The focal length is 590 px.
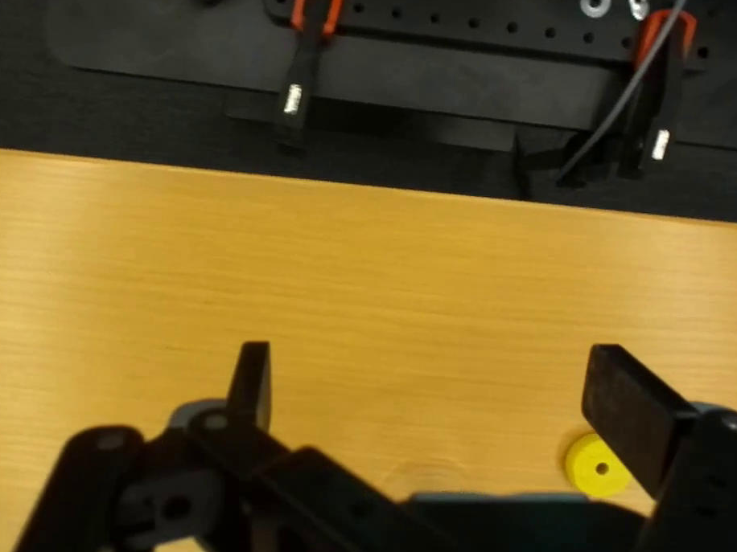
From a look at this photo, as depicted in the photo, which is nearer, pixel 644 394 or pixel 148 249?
pixel 644 394

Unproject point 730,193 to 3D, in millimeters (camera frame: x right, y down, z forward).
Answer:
(743, -171, 1289)

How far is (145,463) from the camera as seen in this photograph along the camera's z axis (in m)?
0.103

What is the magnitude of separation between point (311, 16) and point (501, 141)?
39.55 inches

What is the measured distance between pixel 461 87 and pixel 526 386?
8.20 inches

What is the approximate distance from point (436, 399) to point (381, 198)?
120mm

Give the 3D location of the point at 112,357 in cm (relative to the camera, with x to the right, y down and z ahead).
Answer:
(-14.9, 4.7, 33.1)

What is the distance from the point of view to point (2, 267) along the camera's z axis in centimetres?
32.1

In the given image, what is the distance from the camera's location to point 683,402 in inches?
5.26

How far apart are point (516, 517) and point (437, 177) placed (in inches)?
50.30

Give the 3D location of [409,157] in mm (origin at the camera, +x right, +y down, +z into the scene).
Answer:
(88, -264, 1330)

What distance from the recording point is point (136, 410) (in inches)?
13.26

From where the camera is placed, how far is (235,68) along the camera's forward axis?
409mm

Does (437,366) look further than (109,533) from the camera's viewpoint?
Yes

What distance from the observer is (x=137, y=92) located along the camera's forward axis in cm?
129.5

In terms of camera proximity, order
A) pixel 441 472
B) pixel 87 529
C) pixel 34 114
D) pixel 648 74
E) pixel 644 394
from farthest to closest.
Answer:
pixel 34 114, pixel 648 74, pixel 441 472, pixel 644 394, pixel 87 529

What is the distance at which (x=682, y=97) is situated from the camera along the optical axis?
1.376 ft

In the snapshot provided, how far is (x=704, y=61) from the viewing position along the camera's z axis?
418 mm

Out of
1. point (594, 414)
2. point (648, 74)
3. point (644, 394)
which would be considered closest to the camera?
point (644, 394)

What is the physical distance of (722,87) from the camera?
42.1 cm

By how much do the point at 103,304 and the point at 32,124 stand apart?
1.201 m

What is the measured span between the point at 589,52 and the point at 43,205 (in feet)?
1.189
